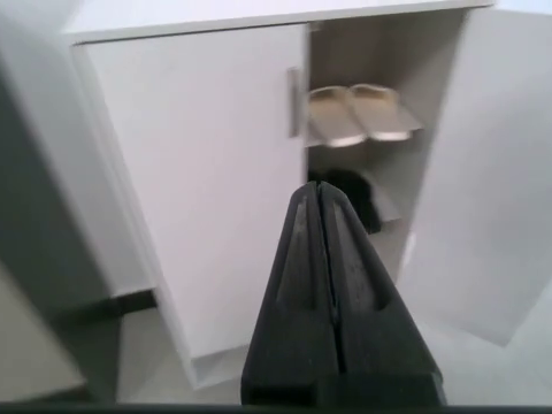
> What's the camera depth reading for point 38,211, in centimeters? A rough figure will do.
approximately 63 cm
> How far apart are point 101,177 and point 38,211 in real space, point to point, in centimeters? A rough figure will do.
approximately 14 cm
> I'd like to know how much farther point 101,177 is than point 206,223 from where the camera is. [centimeters] A rough figure will do.
approximately 18 cm
> Ranking point 231,182 and point 51,262 by distance from the camera, which comes out farther?
point 51,262
> If I'm looking through this camera, how far away is point 147,139, in centimeters? A rough figure will do.
approximately 46 cm
